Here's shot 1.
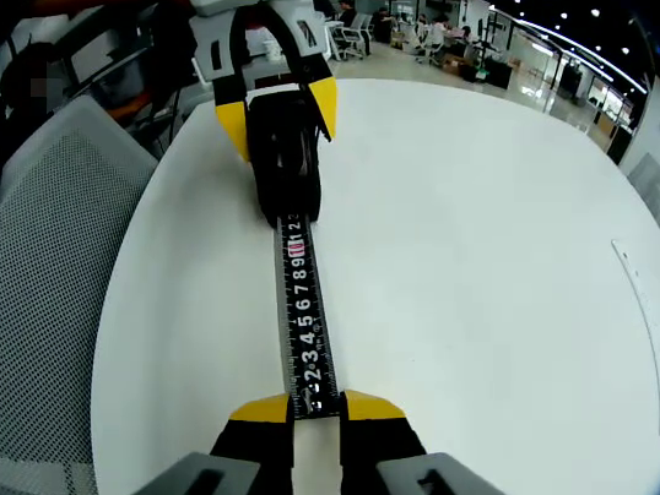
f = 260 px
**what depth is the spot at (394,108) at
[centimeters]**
Approx. 34.1 centimetres

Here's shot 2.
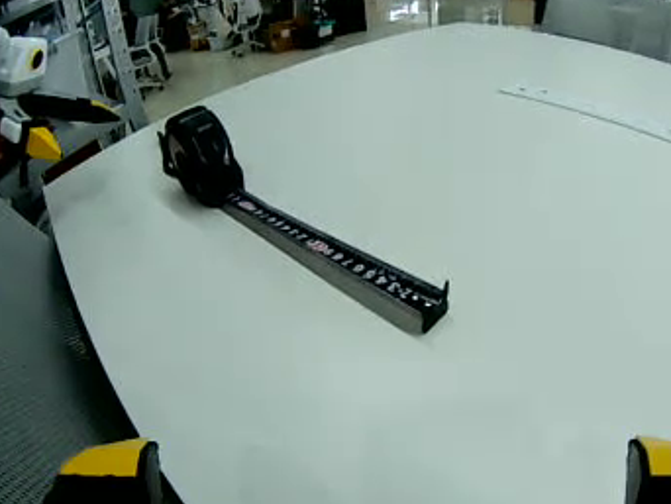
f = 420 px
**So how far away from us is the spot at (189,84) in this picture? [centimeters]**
Approx. 386.5 centimetres

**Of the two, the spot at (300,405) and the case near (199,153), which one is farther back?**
The case near (199,153)

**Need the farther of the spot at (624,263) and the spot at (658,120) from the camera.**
The spot at (658,120)

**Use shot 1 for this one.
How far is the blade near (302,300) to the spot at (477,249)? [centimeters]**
Approx. 14.2 centimetres

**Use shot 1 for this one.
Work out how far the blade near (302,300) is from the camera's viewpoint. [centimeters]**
Approx. 14.2 centimetres

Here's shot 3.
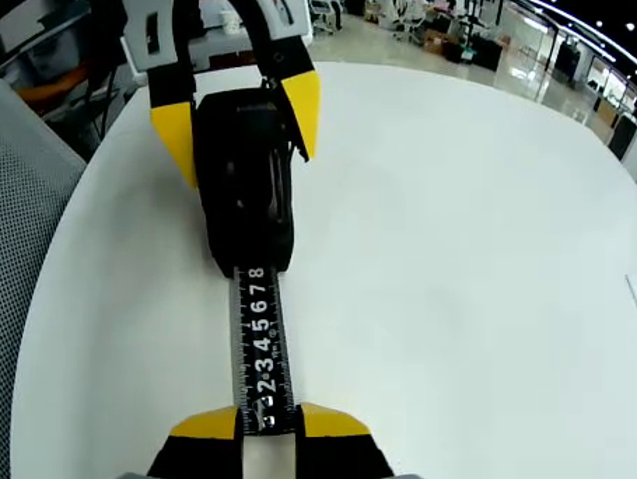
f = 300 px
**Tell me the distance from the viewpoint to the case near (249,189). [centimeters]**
Approx. 13.2 centimetres

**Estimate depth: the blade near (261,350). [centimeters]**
Approx. 12.5 centimetres

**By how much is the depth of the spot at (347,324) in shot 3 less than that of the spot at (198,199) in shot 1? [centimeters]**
6.9 centimetres

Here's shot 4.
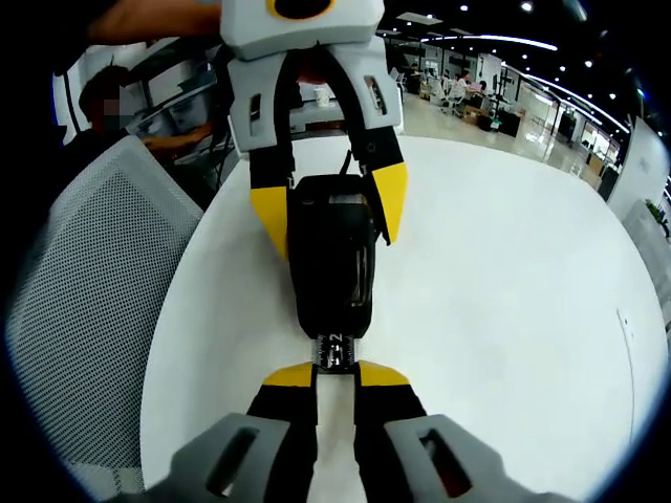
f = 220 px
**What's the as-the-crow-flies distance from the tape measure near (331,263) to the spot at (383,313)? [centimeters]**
Approx. 7.3 centimetres

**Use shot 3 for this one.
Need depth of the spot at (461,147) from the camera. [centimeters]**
Approx. 28.8 centimetres

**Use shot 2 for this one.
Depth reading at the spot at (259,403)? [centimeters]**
Approx. 21.8 centimetres

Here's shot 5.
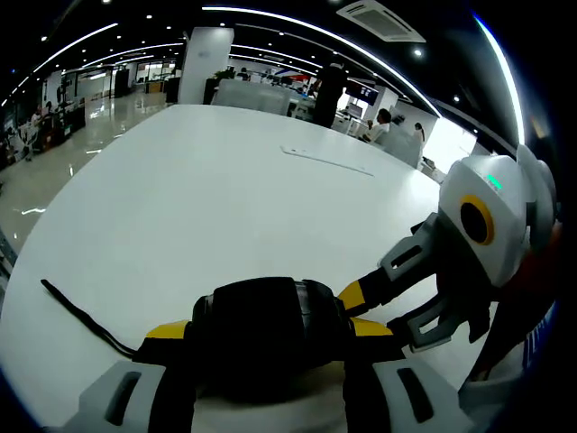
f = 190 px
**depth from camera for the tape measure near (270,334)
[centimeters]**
Approx. 6.8 centimetres

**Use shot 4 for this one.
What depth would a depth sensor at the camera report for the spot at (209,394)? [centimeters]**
Approx. 11.7 centimetres

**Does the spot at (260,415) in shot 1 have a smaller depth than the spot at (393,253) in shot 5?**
Yes

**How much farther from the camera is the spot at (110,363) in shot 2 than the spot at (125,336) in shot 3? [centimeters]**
11.9 centimetres

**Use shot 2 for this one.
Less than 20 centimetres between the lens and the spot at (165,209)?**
No

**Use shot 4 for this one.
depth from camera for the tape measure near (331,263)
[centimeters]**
Approx. 10.8 centimetres

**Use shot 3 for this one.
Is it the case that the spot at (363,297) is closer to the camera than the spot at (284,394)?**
No

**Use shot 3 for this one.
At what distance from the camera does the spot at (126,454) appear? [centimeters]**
Approx. 9.3 centimetres

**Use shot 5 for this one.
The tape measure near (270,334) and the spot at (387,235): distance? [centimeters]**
Approx. 30.6 centimetres

